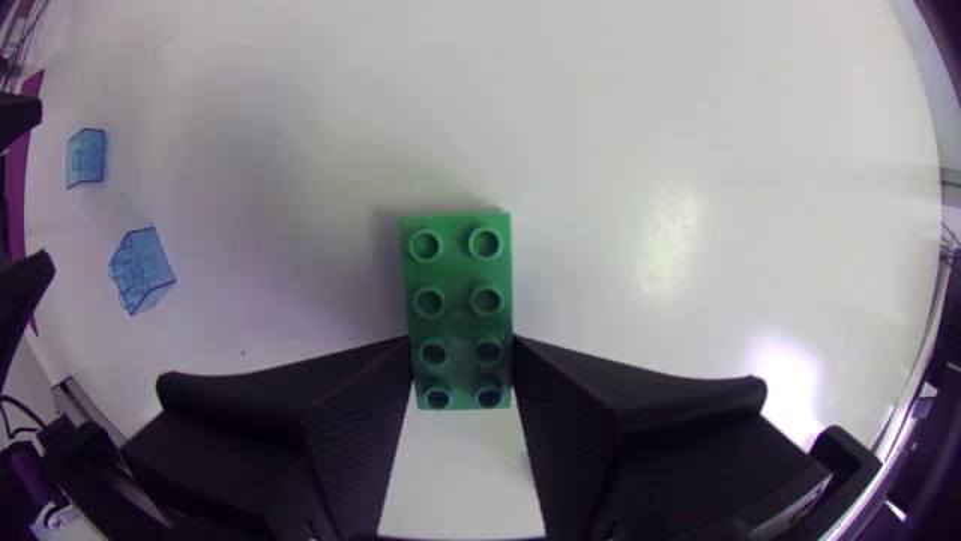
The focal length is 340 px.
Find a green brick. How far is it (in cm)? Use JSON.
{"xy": [455, 245], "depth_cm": 9.7}
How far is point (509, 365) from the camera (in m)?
0.103
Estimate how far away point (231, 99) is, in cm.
10.5
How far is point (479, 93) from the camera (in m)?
0.106
